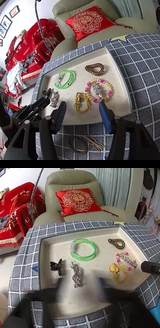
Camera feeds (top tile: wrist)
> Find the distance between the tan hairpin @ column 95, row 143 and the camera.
approximately 12.5 centimeters
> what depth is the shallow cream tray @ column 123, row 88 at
approximately 15.1 centimeters
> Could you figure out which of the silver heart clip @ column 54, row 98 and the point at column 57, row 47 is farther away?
the point at column 57, row 47
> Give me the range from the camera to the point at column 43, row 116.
approximately 23.7 centimeters
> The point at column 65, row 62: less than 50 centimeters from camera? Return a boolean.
true
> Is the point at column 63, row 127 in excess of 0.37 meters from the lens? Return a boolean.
false
